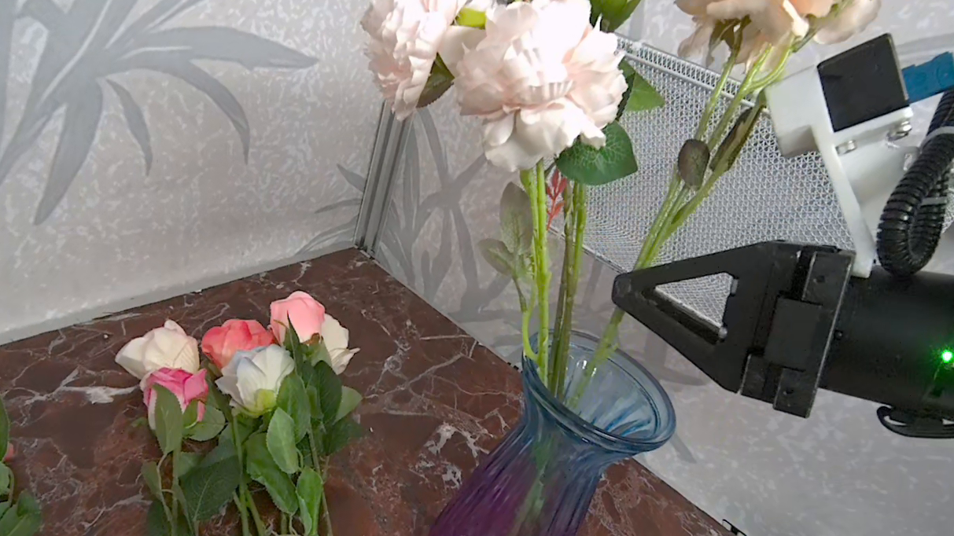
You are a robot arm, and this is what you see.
<question>How wide does the hand have to open to take the pale pink peony near <541, 82>? [mm] Leave out the unit.</question>
<answer>69</answer>
<question>hey which is further back, the vase near <504, 530> or the pale pink peony near <541, 82></question>
<answer>vase</answer>
